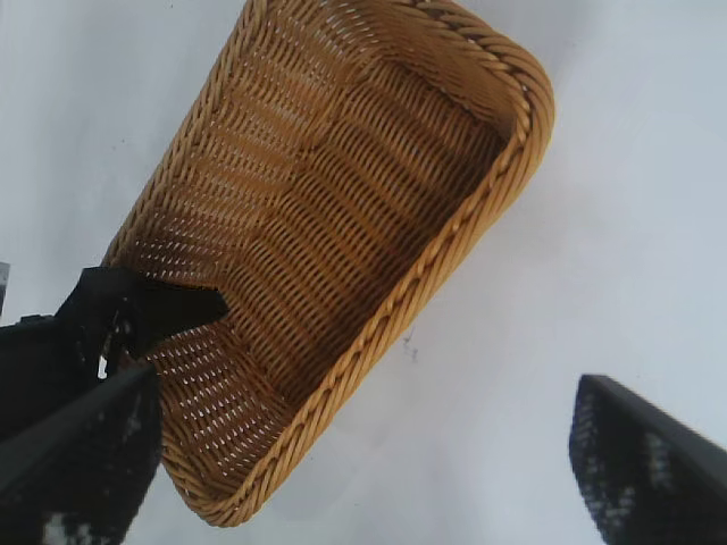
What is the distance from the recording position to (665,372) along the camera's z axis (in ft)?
0.873

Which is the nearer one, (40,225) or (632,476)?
(632,476)

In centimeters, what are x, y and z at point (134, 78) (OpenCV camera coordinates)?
(-18.7, -14.9, 47.6)

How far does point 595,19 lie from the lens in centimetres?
29.2

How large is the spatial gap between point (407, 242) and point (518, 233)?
0.063m

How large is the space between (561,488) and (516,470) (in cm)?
2.3

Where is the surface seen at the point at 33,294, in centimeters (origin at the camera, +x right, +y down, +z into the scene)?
(-30.1, 3.0, 53.4)

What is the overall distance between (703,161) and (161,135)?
0.368 m

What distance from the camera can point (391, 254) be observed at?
1.101 feet

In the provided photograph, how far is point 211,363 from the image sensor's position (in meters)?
0.374

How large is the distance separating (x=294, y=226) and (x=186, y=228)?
66 millimetres

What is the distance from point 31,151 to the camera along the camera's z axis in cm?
55.0

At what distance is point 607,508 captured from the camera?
0.107 metres

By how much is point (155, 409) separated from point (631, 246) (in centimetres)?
23.4

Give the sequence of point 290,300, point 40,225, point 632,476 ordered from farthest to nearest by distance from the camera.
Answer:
point 40,225 > point 290,300 > point 632,476

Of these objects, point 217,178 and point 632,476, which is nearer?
point 632,476

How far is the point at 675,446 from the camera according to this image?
0.292ft

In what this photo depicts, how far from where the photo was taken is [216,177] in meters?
0.345

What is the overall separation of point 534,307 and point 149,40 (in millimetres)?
371

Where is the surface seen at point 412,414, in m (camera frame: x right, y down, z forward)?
(0.027, 0.086, 0.327)

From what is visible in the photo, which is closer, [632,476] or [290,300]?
[632,476]

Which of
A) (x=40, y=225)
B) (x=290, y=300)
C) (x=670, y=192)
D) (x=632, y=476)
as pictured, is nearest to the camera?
(x=632, y=476)

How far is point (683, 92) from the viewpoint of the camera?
27.2cm
